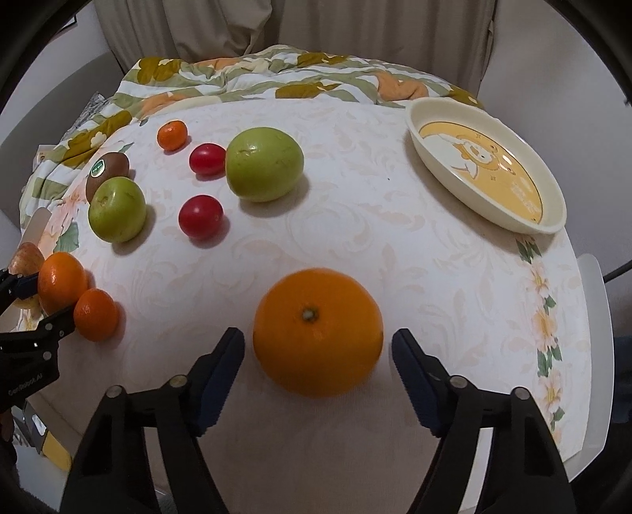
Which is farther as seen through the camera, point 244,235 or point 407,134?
point 407,134

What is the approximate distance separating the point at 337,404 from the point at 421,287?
3.41 inches

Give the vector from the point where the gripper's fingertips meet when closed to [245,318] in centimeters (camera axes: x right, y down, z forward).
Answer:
(-4.2, -0.8, 0.5)

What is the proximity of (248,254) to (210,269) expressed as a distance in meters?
0.03

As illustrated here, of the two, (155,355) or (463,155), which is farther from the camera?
(463,155)

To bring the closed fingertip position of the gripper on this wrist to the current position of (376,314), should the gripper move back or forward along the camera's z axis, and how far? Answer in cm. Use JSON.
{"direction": "back", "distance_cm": 3.2}

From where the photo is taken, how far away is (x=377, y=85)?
0.58m

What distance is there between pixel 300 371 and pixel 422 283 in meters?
0.10

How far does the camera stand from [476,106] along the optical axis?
653mm

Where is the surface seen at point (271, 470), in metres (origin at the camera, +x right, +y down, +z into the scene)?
(-0.024, 0.106, 0.095)

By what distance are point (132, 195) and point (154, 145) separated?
14.3 centimetres

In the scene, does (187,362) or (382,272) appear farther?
(382,272)

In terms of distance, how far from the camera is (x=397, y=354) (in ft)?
0.34

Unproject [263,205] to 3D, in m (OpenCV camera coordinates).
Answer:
(-0.039, -0.047, 0.170)

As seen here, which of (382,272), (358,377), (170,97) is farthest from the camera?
(170,97)

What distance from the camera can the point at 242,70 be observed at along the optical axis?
2.124 feet

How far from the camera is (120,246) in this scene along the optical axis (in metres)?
0.16

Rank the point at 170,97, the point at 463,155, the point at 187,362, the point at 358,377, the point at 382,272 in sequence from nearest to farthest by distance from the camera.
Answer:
the point at 358,377 < the point at 187,362 < the point at 382,272 < the point at 463,155 < the point at 170,97

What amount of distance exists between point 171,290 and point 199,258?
0.03m

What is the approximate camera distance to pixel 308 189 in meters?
0.18

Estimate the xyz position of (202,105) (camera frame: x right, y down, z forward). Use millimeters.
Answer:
(-342, -495, 546)

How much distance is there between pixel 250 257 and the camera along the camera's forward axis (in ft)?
0.50

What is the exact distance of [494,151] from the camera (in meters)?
0.21

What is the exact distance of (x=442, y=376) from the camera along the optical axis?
0.238 feet

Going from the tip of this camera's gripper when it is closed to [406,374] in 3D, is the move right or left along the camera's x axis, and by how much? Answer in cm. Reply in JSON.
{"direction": "right", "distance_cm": 3.7}

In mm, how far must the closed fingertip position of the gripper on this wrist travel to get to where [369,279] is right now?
47

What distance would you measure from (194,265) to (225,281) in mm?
27
